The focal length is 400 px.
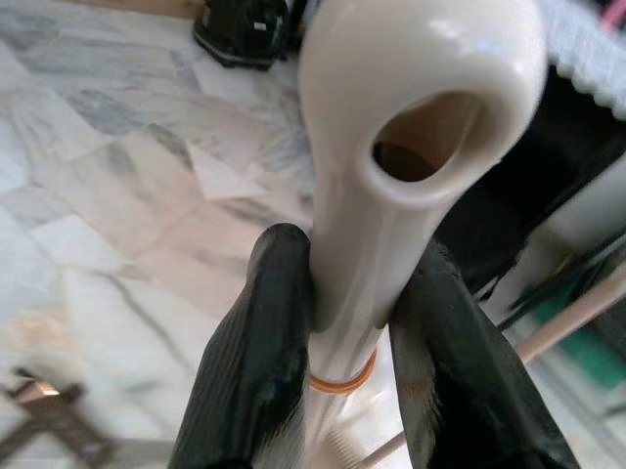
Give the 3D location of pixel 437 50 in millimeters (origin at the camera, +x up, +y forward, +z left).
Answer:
(43, 92, -28)

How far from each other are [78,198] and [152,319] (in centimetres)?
37.6

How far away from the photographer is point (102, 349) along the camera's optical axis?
2.670ft

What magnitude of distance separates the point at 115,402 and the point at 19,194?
21.50 inches

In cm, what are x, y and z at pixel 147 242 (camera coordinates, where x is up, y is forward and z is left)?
(-2.2, 98.8, 42.0)

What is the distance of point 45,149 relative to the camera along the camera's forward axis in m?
1.046

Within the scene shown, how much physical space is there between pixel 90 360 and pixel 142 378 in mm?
108

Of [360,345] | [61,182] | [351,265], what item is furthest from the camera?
[61,182]

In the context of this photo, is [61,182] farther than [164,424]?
Yes

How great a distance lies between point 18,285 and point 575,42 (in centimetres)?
144.8

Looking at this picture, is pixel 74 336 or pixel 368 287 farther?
pixel 74 336

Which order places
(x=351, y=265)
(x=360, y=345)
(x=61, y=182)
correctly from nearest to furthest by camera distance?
(x=351, y=265) < (x=360, y=345) < (x=61, y=182)

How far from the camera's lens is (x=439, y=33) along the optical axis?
9.0 centimetres

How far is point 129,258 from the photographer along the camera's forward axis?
94.4 centimetres

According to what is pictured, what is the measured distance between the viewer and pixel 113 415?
75.4 centimetres

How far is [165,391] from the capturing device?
0.808 meters

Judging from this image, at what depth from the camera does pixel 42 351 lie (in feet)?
2.558

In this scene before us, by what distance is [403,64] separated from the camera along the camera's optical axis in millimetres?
96

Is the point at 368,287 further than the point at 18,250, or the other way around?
the point at 18,250

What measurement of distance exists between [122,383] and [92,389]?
5.3cm

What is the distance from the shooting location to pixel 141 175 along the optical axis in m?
1.122

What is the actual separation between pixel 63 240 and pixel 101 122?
1.495ft

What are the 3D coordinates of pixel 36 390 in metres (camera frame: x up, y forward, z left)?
(-0.265, 0.675, 0.474)
